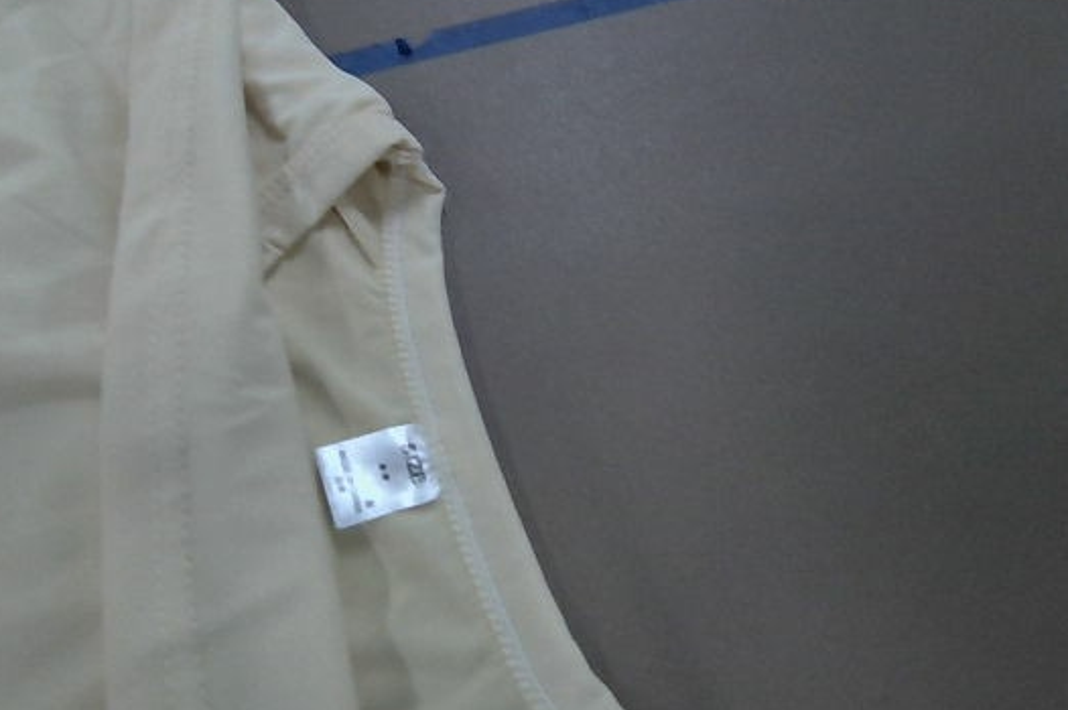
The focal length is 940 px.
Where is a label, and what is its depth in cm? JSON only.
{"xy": [376, 473], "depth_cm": 22.2}
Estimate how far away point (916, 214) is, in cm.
25.7
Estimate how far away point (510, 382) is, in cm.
23.8
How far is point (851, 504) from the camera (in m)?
0.225
